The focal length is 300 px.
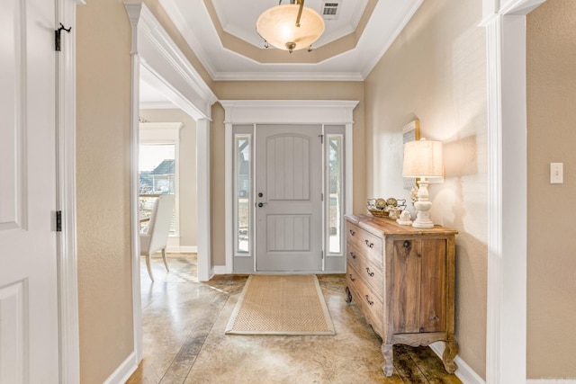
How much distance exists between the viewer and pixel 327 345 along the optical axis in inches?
89.2

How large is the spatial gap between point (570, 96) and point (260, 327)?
2.62 meters

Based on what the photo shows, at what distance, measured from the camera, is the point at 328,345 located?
2264mm

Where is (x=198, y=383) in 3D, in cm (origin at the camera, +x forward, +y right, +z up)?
(184, -56, -119)

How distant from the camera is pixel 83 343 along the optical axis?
1531mm

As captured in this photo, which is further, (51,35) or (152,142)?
(152,142)

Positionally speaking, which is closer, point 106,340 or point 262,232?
point 106,340

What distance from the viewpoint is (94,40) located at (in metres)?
1.62

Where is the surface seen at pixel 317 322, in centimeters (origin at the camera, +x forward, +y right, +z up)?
(264, 26, -116)

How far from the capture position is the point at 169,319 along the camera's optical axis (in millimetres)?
2713

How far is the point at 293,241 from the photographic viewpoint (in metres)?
4.08

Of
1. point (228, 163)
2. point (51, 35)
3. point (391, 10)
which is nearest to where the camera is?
point (51, 35)

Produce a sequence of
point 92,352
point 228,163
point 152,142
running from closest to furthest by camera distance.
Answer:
point 92,352, point 228,163, point 152,142

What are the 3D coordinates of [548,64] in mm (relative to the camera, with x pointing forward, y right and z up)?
(1607, 1411, 692)

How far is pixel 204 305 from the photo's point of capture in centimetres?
303

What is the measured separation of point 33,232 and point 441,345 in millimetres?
2522

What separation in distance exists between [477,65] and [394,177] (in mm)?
1469

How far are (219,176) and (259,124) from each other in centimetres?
90

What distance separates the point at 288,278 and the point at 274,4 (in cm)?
313

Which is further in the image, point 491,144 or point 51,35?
point 491,144

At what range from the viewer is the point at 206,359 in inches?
82.4

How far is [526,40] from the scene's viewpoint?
1.60m

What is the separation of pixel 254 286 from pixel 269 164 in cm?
159
